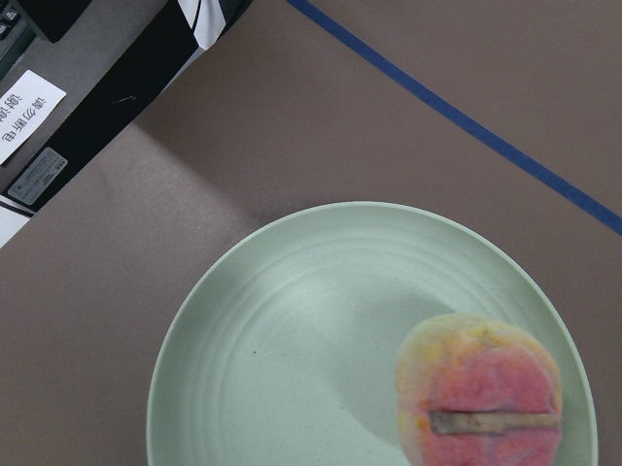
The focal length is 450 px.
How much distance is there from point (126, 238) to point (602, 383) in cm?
30.6

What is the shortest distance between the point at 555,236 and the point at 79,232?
314mm

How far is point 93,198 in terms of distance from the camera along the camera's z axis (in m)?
0.32

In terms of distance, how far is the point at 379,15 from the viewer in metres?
0.34

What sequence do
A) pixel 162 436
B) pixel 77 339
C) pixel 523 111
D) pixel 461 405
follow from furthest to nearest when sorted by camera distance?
pixel 523 111 → pixel 77 339 → pixel 162 436 → pixel 461 405

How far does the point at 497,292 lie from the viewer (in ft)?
0.83

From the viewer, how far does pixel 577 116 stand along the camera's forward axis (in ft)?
0.99

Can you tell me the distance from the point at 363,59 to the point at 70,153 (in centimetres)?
26.8

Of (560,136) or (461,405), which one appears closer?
(461,405)

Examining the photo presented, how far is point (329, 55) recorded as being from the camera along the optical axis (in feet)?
1.09

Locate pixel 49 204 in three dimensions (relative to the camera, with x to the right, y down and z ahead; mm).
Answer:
(-185, -19, 316)

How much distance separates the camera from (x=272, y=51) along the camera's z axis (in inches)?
13.34

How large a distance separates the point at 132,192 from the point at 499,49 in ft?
0.92

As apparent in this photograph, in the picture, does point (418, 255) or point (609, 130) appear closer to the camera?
point (418, 255)

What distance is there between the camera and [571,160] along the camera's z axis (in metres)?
0.29

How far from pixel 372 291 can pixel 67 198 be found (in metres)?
0.22

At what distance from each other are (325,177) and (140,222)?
130 millimetres

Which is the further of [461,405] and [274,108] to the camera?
[274,108]

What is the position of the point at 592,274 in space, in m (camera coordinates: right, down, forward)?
(0.171, 0.026, 0.272)

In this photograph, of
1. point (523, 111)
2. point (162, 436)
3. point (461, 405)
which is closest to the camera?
point (461, 405)

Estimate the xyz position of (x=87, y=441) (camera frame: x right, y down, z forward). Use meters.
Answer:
(-0.134, 0.126, 0.267)

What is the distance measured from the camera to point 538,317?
0.789 ft

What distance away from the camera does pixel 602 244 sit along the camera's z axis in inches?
10.90
